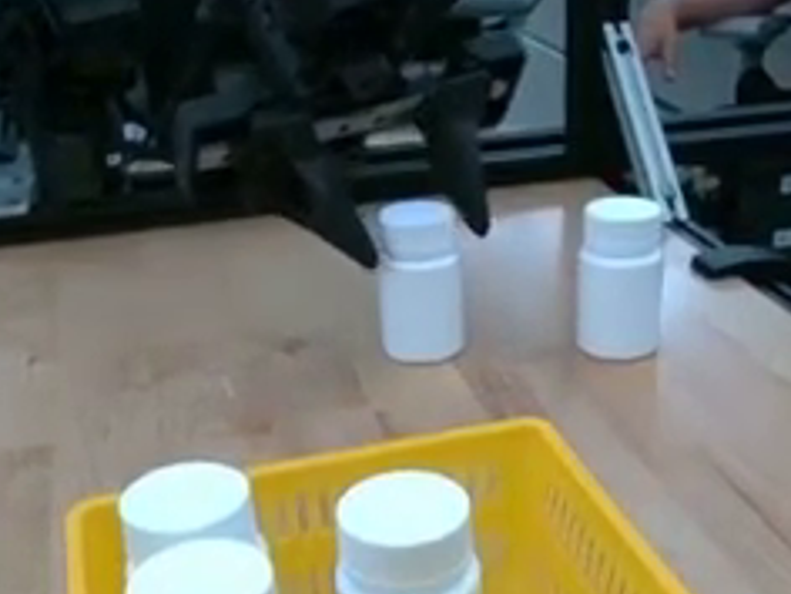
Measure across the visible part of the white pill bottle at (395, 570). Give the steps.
True size ≈ 3.6 cm
Opposite edges: (336, 570), (477, 570)
Size in pixels = 477 − 336 = 141 px
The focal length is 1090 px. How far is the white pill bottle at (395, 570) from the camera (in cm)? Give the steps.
Depth = focal length × true size ÷ size in pixels = 1090 × 3.6 ÷ 141 = 27.8 cm
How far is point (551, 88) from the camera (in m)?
0.821
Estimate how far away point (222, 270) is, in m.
0.635
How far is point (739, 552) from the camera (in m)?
0.382
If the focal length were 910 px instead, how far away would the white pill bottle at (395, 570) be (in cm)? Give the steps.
Depth = focal length × true size ÷ size in pixels = 910 × 3.6 ÷ 141 = 23.2 cm
